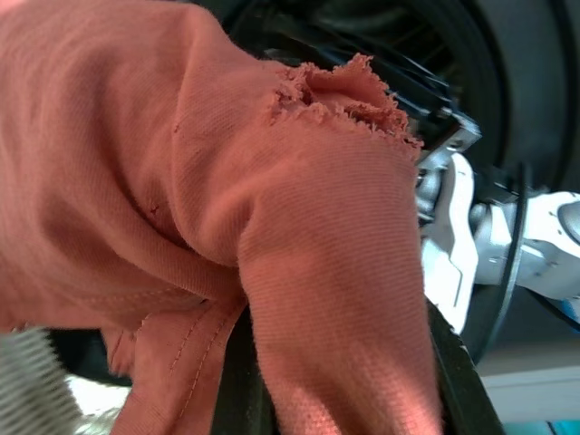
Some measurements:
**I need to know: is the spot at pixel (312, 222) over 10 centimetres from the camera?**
No

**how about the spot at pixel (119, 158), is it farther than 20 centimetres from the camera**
No

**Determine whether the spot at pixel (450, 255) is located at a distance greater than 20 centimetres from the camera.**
No

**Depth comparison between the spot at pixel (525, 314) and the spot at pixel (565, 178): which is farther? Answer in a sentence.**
I think the spot at pixel (525, 314).

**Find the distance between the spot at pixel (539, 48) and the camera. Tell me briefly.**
Depth: 25.6 centimetres.

